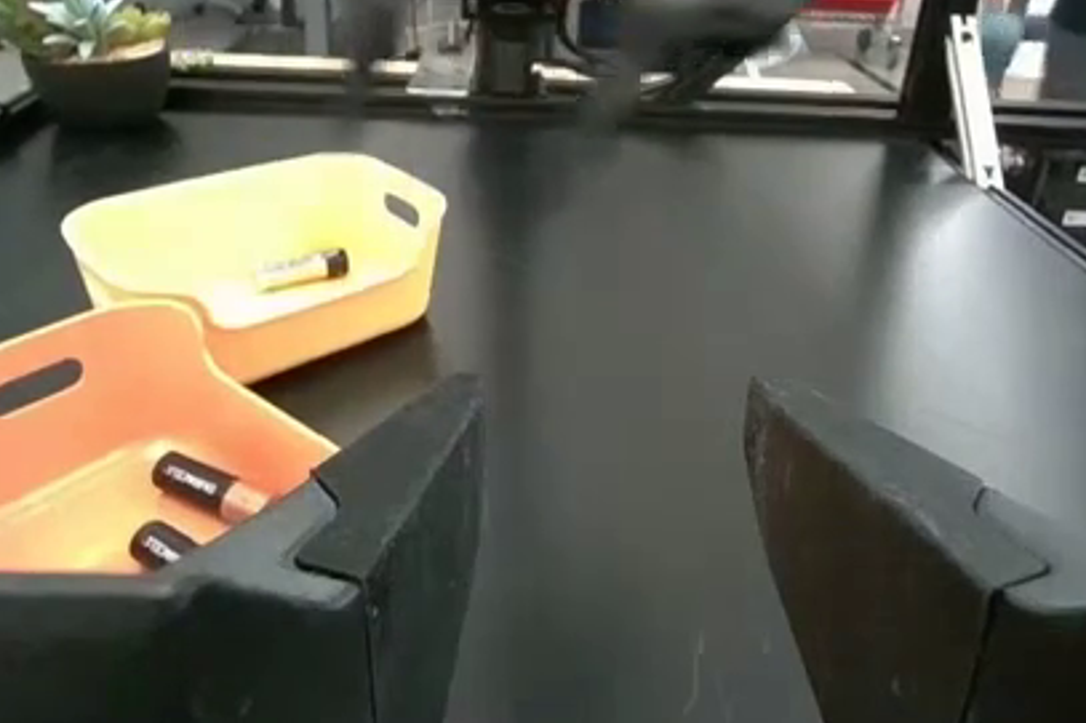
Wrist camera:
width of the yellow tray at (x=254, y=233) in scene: 5.8 inches
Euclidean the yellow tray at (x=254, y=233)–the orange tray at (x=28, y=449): 6.9 inches
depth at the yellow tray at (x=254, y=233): 17.6 inches
